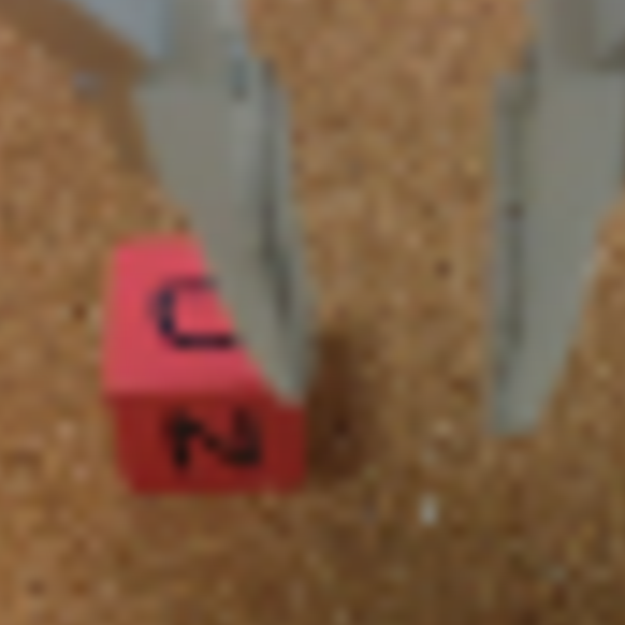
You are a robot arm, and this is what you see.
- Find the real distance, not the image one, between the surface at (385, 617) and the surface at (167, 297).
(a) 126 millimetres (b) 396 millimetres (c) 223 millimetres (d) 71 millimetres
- (d)
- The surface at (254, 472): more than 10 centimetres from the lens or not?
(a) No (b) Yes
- (b)
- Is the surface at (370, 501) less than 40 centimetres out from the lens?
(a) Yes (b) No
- (a)
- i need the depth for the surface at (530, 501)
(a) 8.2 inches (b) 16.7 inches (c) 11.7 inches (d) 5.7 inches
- (c)
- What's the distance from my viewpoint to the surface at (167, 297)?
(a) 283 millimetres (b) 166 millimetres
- (a)
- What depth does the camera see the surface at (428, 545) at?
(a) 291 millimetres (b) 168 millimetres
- (a)
